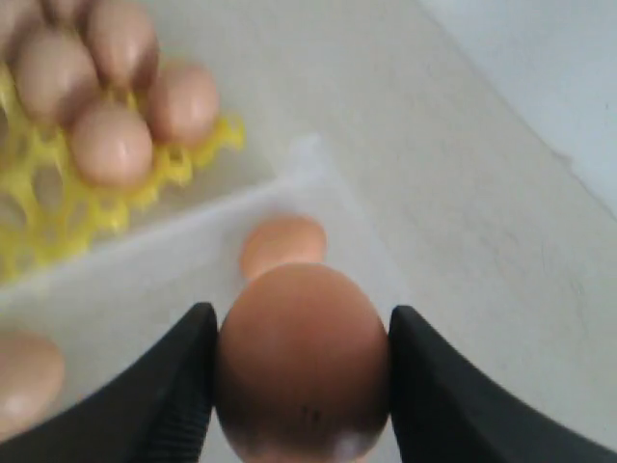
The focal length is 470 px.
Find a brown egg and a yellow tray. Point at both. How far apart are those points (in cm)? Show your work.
Brown egg: at (303, 375), depth ≈ 9.3 cm
Yellow tray: at (41, 233), depth ≈ 25.7 cm
Gap across the image ≈ 14.3 cm
Depth gap = 25.7 − 9.3 = 16.4 cm
Straight-line distance = √(gap across the image² + depth gap²) = √(14.3² + 16.4²) = 21.8 cm
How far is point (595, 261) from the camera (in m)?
0.413
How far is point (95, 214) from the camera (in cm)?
26.1
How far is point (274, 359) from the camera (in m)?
0.095
